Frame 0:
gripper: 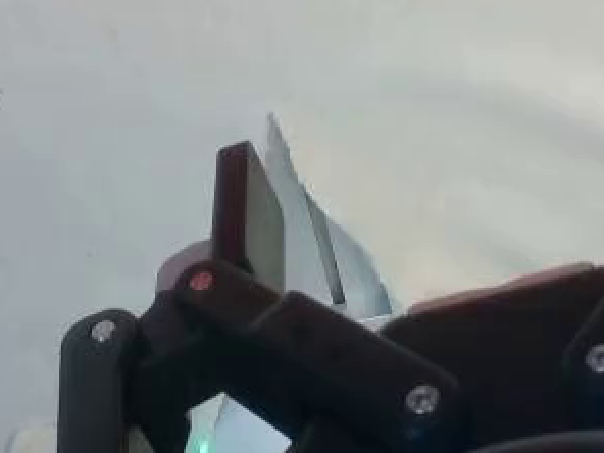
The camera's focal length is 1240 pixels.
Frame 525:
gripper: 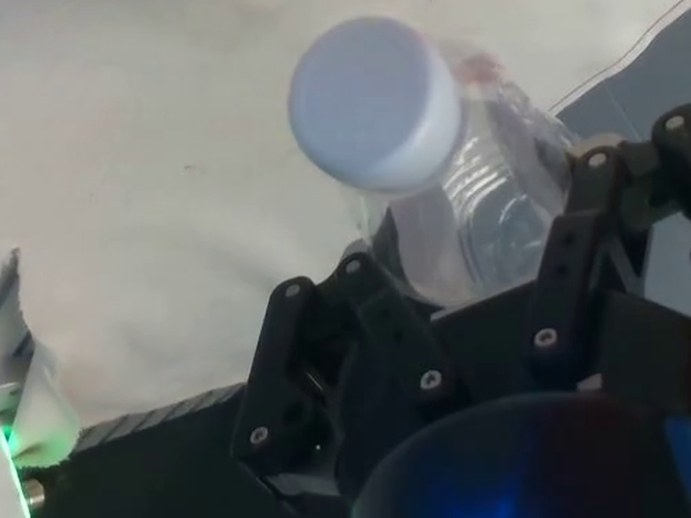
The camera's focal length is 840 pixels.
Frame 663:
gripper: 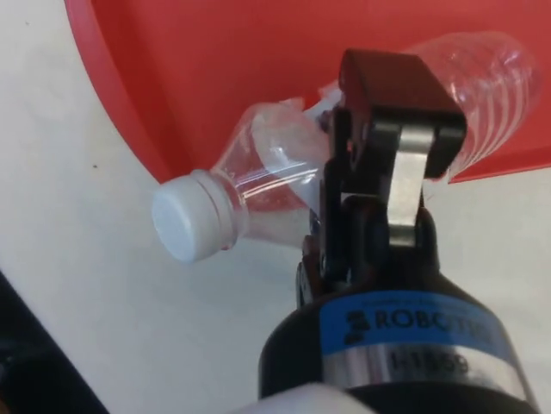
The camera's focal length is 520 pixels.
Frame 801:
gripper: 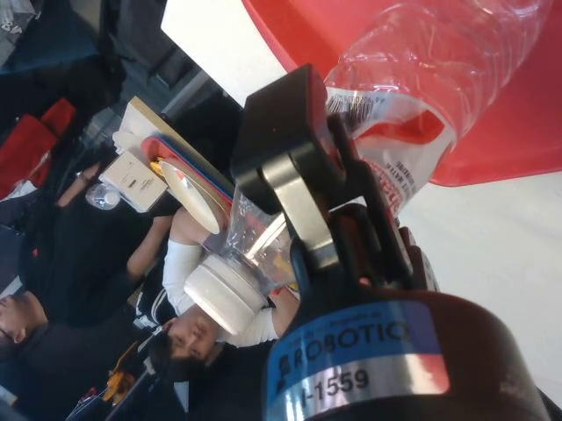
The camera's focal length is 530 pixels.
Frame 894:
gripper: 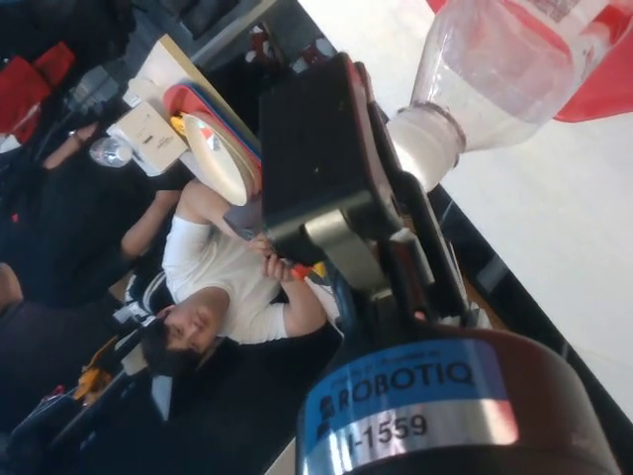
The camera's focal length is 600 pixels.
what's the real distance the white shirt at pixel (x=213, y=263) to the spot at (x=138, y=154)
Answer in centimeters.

around 60.4 centimetres

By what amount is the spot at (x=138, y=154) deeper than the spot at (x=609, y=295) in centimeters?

around 76.9 centimetres

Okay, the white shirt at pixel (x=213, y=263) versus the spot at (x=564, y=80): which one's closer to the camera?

the spot at (x=564, y=80)

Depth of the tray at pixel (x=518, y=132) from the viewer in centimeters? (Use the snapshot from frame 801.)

around 36.6 centimetres

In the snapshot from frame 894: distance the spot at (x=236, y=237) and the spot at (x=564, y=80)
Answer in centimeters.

around 152.9 centimetres

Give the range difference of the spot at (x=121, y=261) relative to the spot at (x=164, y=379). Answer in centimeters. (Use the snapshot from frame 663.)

around -9.2 centimetres

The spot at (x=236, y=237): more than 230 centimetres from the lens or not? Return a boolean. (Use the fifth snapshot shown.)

false

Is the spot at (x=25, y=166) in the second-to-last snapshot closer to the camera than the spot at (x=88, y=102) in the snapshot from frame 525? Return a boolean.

false

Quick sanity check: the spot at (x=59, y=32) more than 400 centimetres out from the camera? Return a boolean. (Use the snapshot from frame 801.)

false

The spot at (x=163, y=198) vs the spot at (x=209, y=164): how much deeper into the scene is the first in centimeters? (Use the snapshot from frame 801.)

around 83.3 centimetres

